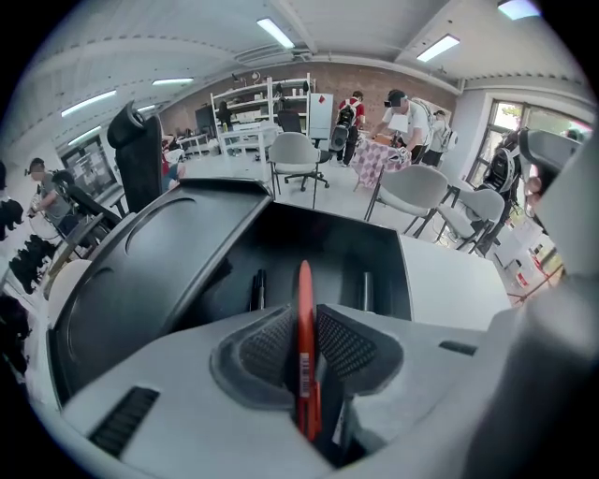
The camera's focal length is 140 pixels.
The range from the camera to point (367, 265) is 27 cm.
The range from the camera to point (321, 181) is 195 cm.
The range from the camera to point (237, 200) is 12 cm.
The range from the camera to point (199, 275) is 7 cm.
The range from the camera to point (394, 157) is 123 cm.
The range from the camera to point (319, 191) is 188 cm.
